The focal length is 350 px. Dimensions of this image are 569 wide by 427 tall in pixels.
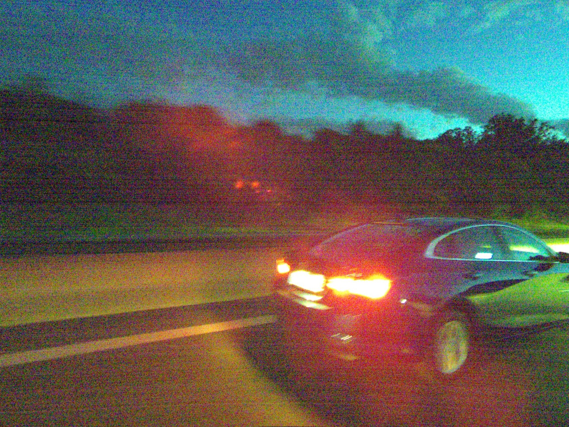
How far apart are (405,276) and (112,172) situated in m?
31.0

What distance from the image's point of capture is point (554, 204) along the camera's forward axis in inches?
2536

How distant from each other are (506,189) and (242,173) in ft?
162

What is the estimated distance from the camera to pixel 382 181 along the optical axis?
48919mm

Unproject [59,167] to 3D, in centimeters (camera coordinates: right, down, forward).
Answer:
(-1552, -307, 2457)

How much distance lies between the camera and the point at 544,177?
256 feet

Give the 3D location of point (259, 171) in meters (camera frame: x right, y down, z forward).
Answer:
(-2.84, -4.52, 39.44)

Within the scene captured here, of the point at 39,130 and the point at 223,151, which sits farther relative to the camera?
the point at 223,151

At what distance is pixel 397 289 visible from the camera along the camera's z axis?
2.74 m

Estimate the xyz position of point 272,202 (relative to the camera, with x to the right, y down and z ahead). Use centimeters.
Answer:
(-107, -98, 3201)

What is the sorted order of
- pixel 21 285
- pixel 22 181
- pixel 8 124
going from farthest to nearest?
1. pixel 8 124
2. pixel 22 181
3. pixel 21 285

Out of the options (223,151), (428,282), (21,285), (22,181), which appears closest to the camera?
(428,282)

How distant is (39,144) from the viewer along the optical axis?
2948 cm

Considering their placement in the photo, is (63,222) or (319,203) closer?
(63,222)

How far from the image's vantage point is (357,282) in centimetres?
259

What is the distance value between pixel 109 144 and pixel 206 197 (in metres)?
8.99

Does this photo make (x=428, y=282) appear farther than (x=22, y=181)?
No

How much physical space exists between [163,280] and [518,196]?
247 feet

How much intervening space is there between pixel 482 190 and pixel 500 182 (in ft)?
15.8

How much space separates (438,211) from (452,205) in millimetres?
3317

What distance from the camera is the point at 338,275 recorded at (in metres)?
2.53

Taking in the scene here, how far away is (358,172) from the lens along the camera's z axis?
4843 cm

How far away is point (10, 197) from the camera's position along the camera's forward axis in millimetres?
24031
